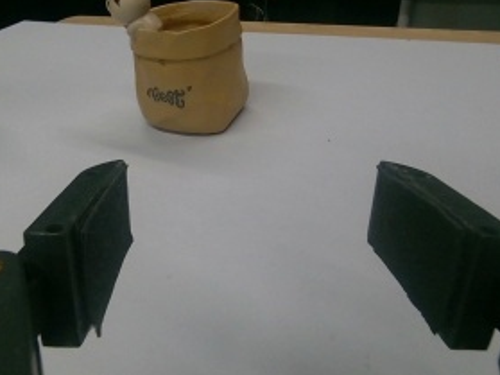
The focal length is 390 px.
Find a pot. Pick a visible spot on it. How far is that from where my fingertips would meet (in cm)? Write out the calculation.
Where the fingertips would meet: at (246, 194), depth ≈ 11.2 cm
Pot: at (189, 69), depth ≈ 25.1 cm
Ahead = object depth − fingertip depth = 25.1 − 11.2 = 13.9 cm
Right of the fingertips ≈ -2.6 cm
Down from the fingertips ≈ -7.3 cm
Distance = √(ahead² + right² + down²) = √(13.9² + (-2.6)² + (-7.3)²) = 15.9 cm
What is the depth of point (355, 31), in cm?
46.9
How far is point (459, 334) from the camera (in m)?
0.074
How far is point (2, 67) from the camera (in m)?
0.479
